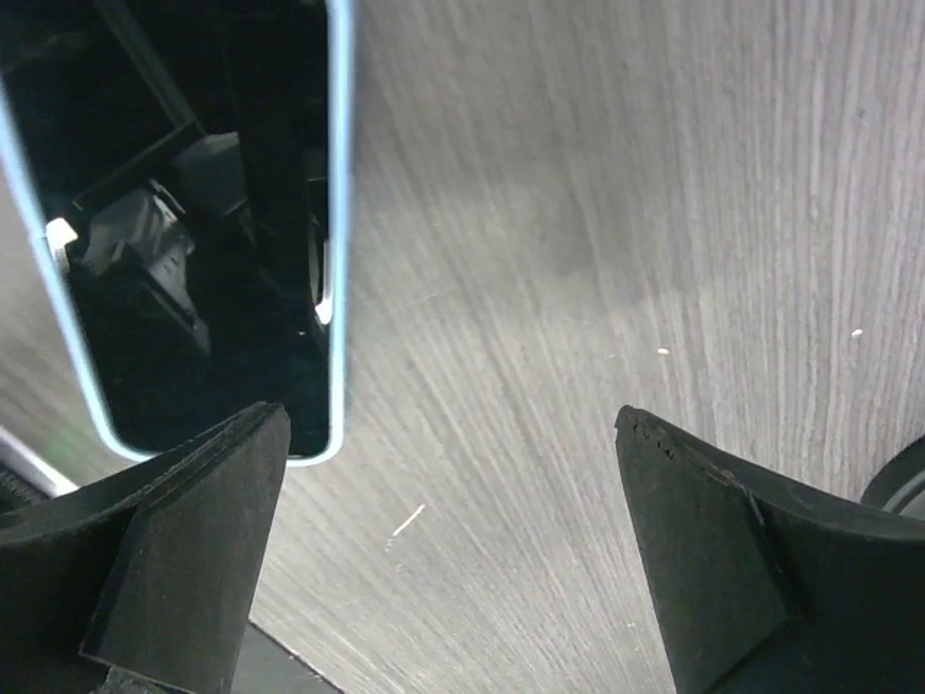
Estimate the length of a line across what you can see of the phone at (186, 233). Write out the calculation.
True span: about 8.3 cm
Edges: (29, 233), (349, 233)
Span in the image = 349 - 29 = 320 px
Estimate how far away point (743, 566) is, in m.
0.086
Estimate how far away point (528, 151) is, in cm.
15.0
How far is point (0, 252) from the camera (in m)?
0.151
